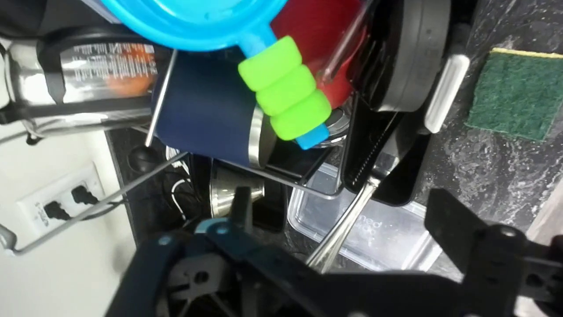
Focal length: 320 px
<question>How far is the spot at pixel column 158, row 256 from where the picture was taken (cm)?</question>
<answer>9.9 cm</answer>
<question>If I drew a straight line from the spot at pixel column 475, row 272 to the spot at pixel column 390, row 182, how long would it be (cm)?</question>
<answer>19.8 cm</answer>
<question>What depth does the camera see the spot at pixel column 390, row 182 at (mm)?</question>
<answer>280 mm</answer>
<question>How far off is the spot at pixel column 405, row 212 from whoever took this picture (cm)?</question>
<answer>45.7 cm</answer>
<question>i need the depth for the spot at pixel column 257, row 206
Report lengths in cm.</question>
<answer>57.4 cm</answer>
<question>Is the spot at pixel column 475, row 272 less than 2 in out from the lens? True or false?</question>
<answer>false</answer>
